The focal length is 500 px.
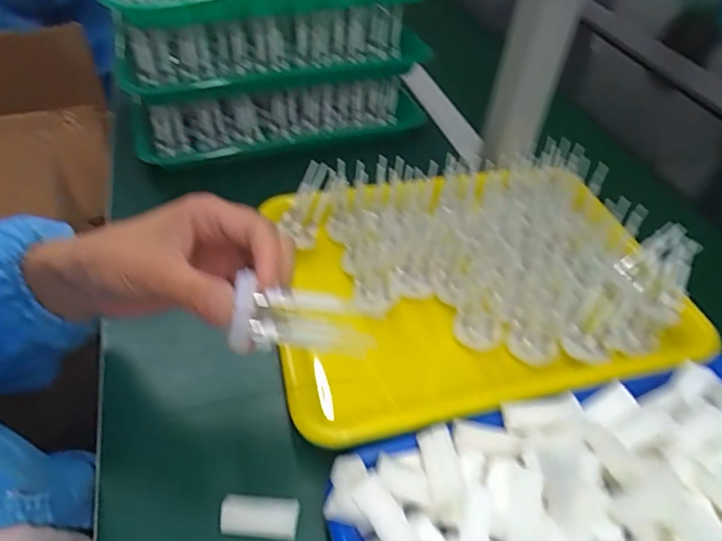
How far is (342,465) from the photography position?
301 millimetres

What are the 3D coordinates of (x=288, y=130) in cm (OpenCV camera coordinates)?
(-8.6, -16.7, 60.2)

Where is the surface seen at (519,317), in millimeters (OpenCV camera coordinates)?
(126, 37, 397)

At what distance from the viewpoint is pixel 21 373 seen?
0.341m

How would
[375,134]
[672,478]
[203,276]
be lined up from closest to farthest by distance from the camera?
1. [203,276]
2. [672,478]
3. [375,134]

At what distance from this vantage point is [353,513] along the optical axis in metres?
0.285

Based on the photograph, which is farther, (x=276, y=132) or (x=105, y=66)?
(x=105, y=66)

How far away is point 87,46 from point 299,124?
0.655 meters

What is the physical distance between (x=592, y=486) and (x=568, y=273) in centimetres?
19.7

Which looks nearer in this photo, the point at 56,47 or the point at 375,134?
the point at 375,134

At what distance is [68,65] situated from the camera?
0.967 m

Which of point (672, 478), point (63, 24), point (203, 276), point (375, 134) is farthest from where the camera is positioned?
point (63, 24)

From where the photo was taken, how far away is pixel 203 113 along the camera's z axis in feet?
1.837

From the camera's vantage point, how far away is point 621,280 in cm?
42.0

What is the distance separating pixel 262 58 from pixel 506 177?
29.3 cm

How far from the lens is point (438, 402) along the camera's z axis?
341 mm

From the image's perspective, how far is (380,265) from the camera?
0.444 meters

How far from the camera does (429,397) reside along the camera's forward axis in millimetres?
347

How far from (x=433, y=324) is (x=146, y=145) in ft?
1.259

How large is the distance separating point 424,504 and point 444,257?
20.7 centimetres

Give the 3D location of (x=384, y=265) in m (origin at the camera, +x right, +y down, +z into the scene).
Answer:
(0.021, -0.004, 0.441)

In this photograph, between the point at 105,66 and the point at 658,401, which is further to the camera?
the point at 105,66

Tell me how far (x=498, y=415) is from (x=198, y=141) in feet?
1.477
